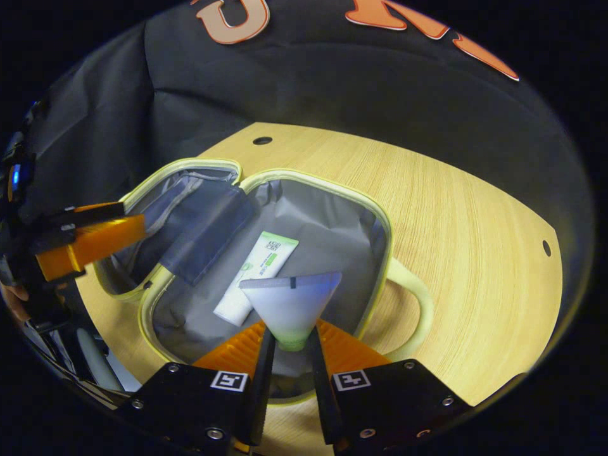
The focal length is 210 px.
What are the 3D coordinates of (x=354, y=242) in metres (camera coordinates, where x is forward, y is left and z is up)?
(0.276, -0.070, -0.022)

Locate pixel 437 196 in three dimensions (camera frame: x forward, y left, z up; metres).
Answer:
(0.340, -0.271, 0.074)

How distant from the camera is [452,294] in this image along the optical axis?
21.9cm

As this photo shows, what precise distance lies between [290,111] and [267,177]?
1.262 feet

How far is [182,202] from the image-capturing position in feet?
1.001

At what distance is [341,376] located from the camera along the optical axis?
0.063 meters

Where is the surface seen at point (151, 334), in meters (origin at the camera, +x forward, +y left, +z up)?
(0.140, 0.160, -0.129)

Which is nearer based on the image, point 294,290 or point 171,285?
point 294,290

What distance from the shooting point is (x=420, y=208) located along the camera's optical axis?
1.057 ft

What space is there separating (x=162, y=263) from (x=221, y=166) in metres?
0.219

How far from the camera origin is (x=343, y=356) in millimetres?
86

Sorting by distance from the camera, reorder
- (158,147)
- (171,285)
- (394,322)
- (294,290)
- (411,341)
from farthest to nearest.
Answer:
(158,147)
(394,322)
(171,285)
(411,341)
(294,290)

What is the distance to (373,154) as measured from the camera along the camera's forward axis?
17.07 inches

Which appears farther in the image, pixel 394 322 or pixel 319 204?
pixel 319 204

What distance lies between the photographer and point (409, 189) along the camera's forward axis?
35.5cm

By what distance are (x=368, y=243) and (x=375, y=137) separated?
37.1cm

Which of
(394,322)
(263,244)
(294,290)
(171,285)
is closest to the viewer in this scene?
(294,290)

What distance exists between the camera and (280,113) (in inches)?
20.94

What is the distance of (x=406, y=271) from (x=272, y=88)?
591mm

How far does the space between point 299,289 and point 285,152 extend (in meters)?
0.433

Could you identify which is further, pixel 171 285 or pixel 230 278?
pixel 230 278

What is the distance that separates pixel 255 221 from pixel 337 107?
39.9 centimetres

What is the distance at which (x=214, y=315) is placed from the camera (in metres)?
0.206
